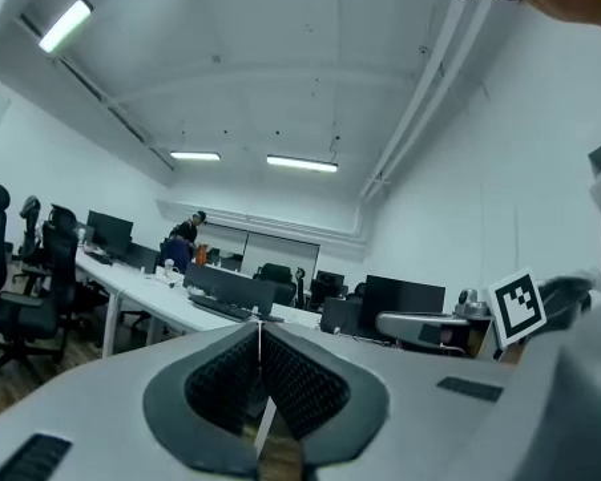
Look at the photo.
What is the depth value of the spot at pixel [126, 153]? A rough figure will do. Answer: Somewhere near 3.2 m.
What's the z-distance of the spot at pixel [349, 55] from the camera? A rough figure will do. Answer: It's roughly 1.8 m from the lens.
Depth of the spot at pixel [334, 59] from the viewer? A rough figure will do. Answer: 1.9 m, roughly.
